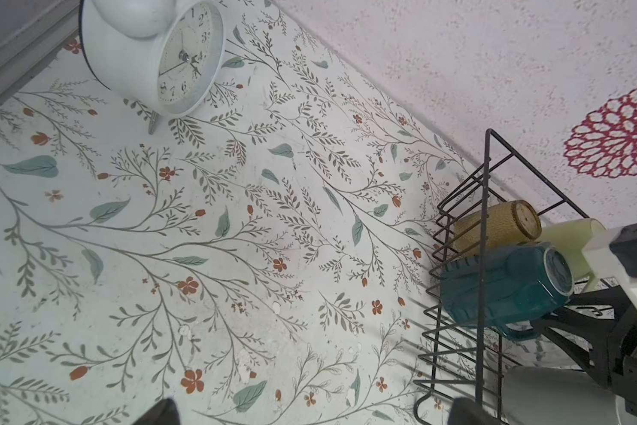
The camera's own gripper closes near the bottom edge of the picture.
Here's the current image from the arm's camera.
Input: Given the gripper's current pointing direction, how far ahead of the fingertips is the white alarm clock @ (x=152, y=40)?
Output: The white alarm clock @ (x=152, y=40): 179 mm.
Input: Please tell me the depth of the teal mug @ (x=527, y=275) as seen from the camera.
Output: It's 273 mm away.
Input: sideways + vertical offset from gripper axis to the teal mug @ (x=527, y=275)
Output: Move 195 mm right and 55 mm down.
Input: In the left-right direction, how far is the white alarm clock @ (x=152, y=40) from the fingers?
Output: Close to 118 mm left.
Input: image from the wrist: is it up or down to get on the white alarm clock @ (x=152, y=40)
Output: The answer is up.
